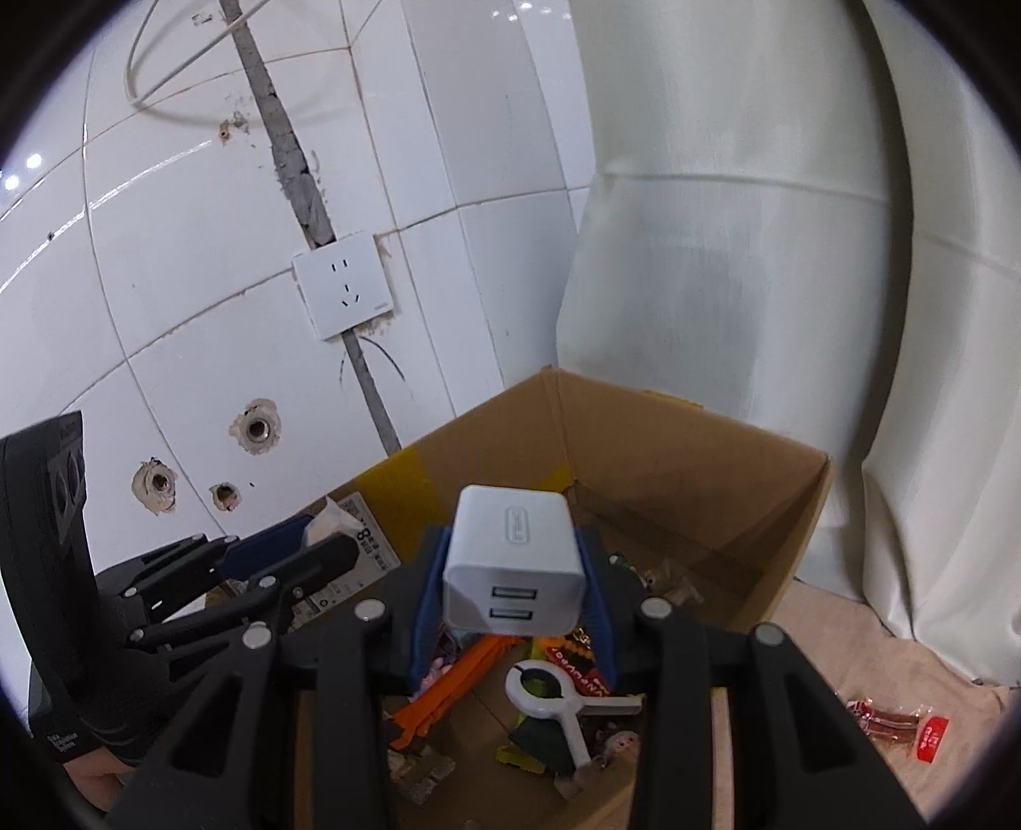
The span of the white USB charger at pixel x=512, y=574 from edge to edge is 3.6 centimetres.
